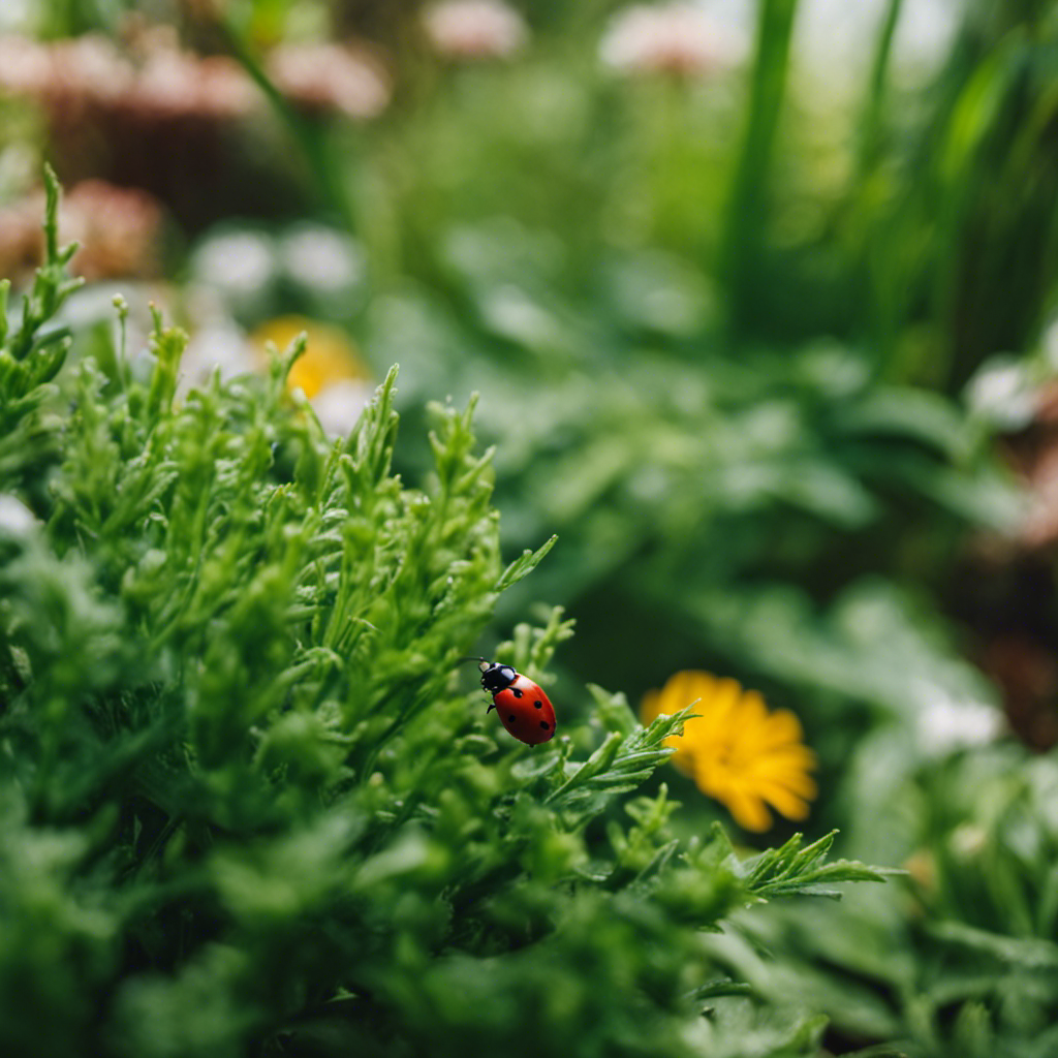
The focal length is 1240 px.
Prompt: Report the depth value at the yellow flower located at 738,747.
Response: 0.149 m.

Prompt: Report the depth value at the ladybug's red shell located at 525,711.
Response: 0.102 m.

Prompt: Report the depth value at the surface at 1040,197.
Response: 0.190 m.

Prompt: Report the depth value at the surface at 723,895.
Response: 0.092 m.

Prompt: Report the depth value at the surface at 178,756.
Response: 0.098 m.

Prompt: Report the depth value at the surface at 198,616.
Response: 0.094 m.

